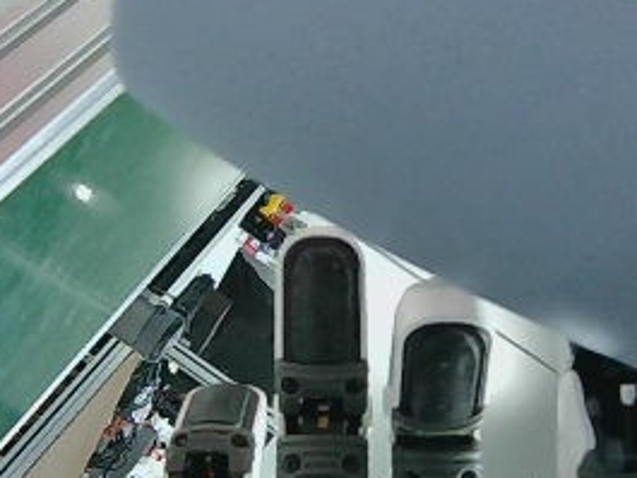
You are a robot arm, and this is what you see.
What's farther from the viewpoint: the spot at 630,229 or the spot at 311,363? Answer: The spot at 311,363
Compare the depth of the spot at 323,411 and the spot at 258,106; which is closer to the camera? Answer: The spot at 258,106
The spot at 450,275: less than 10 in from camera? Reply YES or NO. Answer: YES
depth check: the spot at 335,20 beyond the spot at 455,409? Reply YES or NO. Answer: NO
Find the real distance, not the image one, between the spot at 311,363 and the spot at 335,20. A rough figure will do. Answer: 4 in
